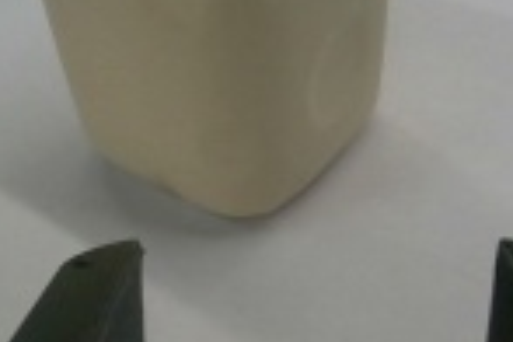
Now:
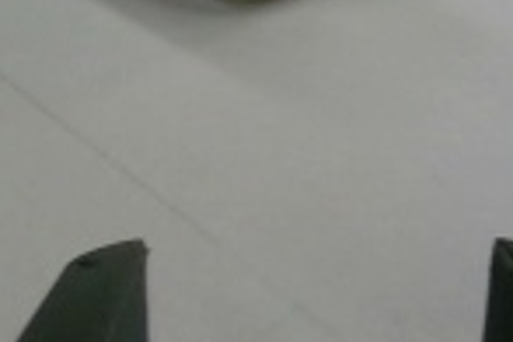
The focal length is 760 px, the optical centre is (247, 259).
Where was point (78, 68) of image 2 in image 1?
out of view
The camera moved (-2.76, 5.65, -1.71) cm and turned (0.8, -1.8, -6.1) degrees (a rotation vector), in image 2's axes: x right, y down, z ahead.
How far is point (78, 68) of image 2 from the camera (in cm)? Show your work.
In image 1: out of view, so can't triangulate
Estimated depth: about 25.4 cm
